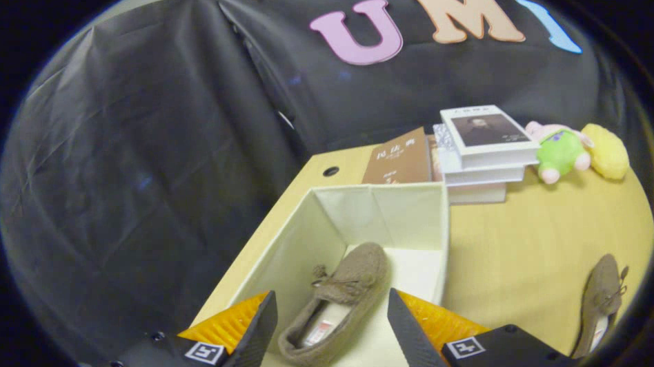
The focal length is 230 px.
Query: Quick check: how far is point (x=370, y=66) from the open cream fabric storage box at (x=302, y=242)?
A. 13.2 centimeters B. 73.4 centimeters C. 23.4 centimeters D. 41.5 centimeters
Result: B. 73.4 centimeters
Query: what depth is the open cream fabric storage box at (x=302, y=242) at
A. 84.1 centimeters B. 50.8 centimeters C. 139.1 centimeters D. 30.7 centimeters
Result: D. 30.7 centimeters
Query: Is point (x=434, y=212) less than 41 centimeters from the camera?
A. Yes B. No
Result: A. Yes
